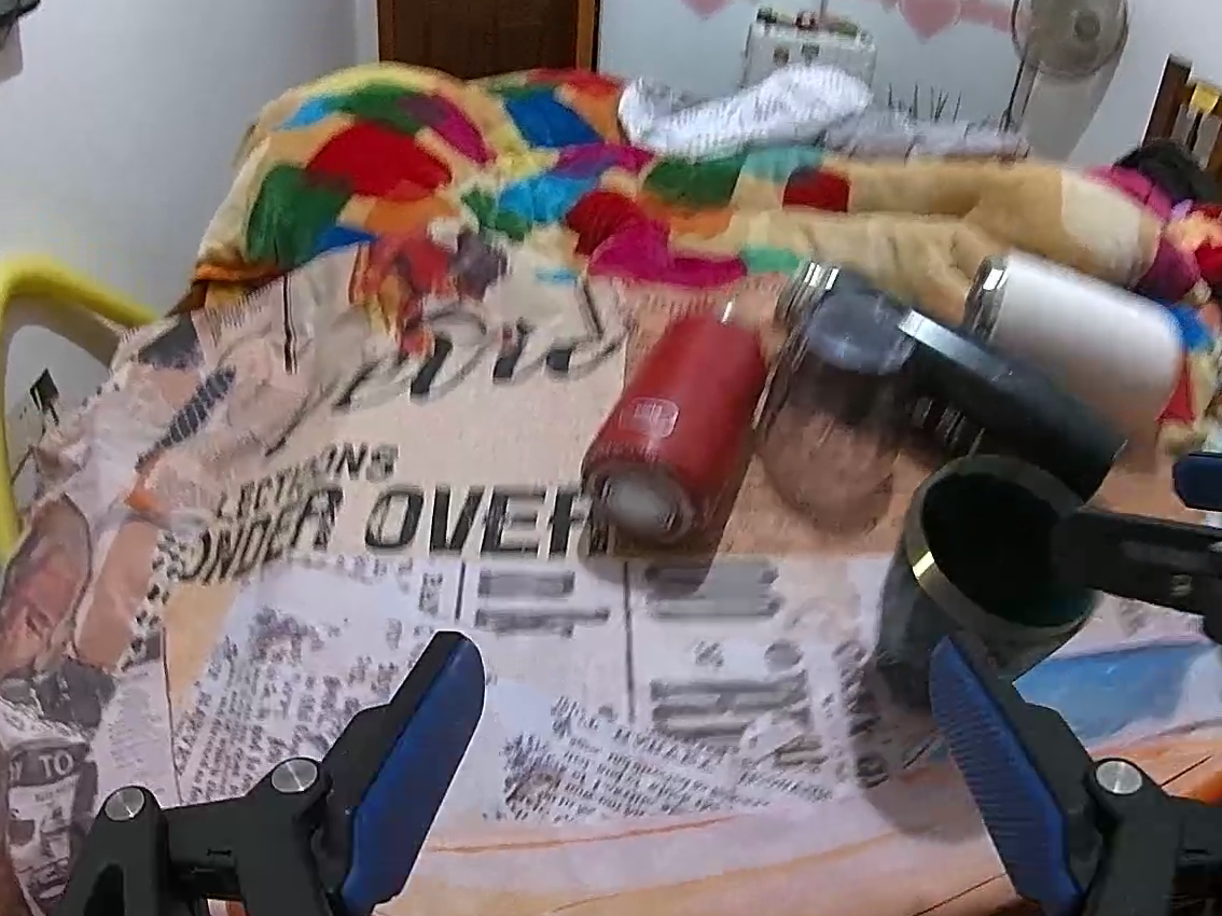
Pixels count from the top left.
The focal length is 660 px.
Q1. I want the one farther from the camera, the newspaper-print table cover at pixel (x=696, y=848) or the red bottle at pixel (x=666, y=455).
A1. The red bottle.

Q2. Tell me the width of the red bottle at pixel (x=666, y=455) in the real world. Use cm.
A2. 6.3cm.

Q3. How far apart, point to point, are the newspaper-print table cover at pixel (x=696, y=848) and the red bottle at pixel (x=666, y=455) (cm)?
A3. 15.1cm.

